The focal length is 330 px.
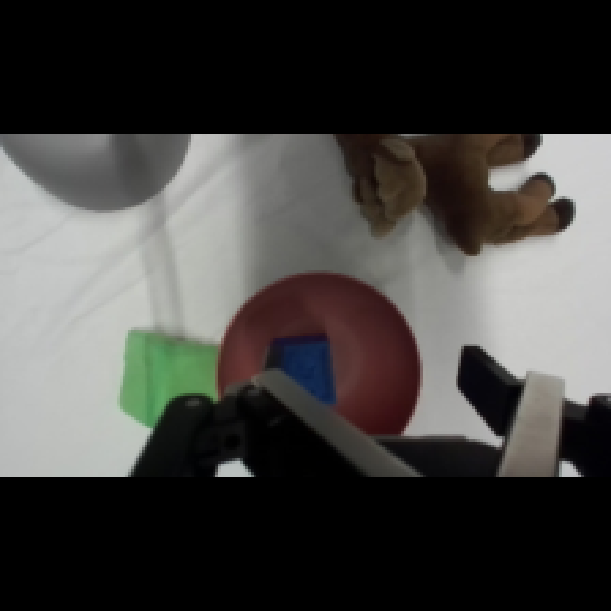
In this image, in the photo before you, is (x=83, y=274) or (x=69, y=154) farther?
(x=83, y=274)

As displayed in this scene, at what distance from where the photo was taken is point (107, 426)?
1.115 feet

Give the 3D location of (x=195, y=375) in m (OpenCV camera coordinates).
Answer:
(-0.103, 0.060, 0.303)

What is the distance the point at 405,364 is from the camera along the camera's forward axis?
296 mm

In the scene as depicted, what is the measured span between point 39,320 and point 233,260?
0.668 feet

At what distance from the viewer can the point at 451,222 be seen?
0.300m

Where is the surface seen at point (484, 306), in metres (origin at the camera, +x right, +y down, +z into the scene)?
(0.184, -0.003, 0.344)

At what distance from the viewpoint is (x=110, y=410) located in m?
0.339

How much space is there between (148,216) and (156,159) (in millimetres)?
56

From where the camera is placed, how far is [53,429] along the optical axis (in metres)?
0.338

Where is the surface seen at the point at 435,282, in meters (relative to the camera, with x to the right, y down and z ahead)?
(0.132, -0.028, 0.341)

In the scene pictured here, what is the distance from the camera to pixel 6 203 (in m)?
0.325

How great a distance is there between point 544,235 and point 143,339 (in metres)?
0.414

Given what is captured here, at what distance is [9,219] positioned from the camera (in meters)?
0.326

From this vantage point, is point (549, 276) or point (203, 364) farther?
point (549, 276)

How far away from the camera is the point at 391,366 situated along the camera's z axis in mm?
311

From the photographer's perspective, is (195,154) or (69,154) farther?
(195,154)

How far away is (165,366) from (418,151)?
0.964ft

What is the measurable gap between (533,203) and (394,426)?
0.755ft

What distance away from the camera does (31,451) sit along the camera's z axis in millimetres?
339

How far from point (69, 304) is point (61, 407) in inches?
4.22
